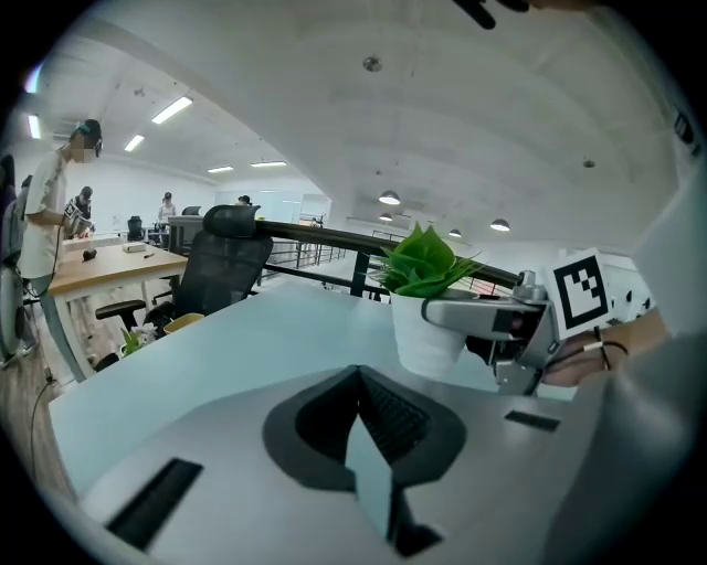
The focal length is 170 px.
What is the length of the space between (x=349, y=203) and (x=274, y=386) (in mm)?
6940

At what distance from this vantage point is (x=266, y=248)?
0.656 m

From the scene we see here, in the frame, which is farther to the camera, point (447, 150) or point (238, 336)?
point (447, 150)

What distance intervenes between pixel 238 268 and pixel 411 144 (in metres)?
4.296

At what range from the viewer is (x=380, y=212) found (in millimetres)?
6709

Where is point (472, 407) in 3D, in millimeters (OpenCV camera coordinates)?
(214, 228, 222)

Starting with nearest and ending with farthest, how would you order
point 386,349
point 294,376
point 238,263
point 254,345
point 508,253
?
1. point 294,376
2. point 254,345
3. point 386,349
4. point 238,263
5. point 508,253

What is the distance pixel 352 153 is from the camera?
3.783 meters

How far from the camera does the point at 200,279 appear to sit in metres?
0.614

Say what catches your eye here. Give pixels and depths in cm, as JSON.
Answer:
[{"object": "pot", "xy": [428, 340], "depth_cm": 16.8}]

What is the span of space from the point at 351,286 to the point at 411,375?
1.748 ft

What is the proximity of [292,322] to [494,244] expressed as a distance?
7309 millimetres

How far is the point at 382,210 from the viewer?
21.413 ft

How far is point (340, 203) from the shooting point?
5.537 meters

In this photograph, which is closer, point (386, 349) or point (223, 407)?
point (223, 407)

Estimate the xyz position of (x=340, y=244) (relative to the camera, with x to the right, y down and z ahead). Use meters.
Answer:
(-0.062, -0.176, 0.737)

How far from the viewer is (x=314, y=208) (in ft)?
17.209

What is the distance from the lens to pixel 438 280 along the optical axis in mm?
159
